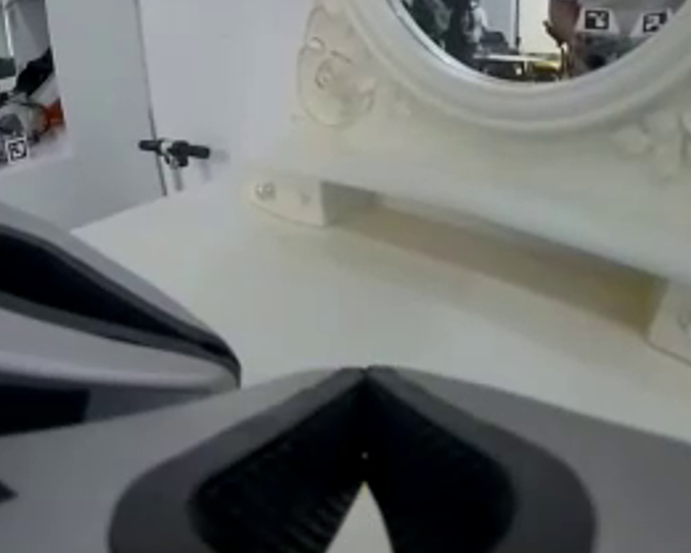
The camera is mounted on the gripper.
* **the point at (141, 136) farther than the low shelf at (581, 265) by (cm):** 66
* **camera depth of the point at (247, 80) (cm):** 71
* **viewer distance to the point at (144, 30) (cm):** 92
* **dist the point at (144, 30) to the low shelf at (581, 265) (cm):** 119
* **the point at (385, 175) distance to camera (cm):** 43
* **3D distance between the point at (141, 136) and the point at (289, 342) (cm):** 101
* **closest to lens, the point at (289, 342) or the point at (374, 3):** point at (289, 342)
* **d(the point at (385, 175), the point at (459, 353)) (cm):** 21
